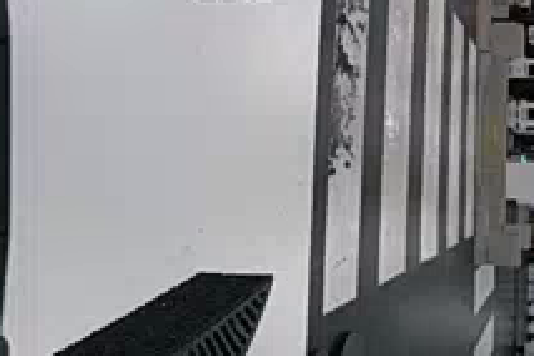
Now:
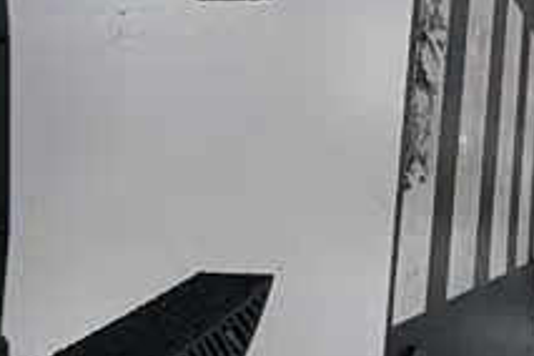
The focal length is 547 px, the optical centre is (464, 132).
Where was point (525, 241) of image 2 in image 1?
[455, 222]
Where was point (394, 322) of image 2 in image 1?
[325, 310]
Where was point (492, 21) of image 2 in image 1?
[413, 2]
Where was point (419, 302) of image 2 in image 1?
[351, 288]
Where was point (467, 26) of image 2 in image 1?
[388, 8]
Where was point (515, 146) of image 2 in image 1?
[441, 128]
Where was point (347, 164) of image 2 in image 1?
[257, 142]
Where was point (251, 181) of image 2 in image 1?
[150, 160]
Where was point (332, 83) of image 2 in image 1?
[236, 58]
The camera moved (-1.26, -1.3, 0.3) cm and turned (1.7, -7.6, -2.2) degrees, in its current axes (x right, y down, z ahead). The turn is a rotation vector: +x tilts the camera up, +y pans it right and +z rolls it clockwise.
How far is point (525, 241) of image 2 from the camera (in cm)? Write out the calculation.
Same point in image 1: (455, 222)
Lens distortion: small
Corrected for the turn = (455, 222) rotated by (-1.7, 7.6, 2.2) degrees = (524, 240)
Disparity in x = 524 - 525 = -1 px, too small to triangulate
Depth ≈ 532.2 cm
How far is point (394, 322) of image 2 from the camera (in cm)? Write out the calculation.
Same point in image 1: (325, 310)
Lens distortion: small
Corrected for the turn = (325, 310) rotated by (-1.7, 7.6, 2.2) degrees = (392, 319)
Disparity in y = 319 - 322 = -3 px, too small to triangulate
Depth ≈ 247.2 cm
